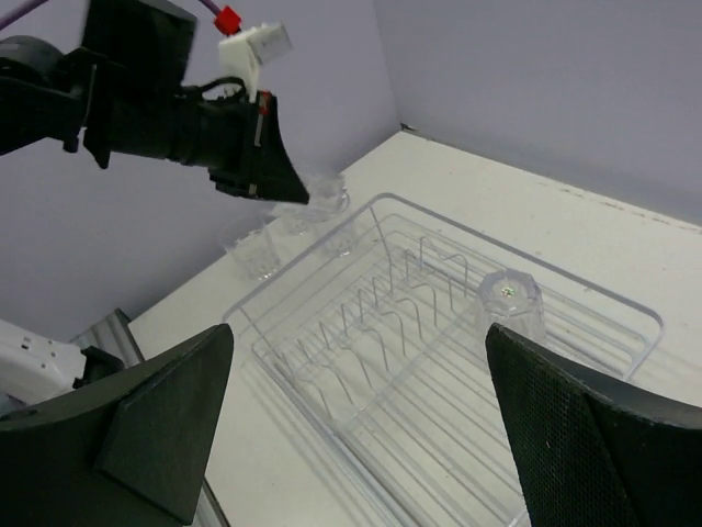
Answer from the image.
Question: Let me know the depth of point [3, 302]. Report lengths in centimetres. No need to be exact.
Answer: around 68 cm

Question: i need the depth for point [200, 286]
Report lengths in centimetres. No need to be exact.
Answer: around 79 cm

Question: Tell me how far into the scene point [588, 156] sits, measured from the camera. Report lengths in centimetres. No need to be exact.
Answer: around 69 cm

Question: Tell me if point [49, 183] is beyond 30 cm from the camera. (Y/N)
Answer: Y

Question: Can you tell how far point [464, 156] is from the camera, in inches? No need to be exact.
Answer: around 33 in

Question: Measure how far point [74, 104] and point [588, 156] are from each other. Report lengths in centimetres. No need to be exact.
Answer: around 69 cm

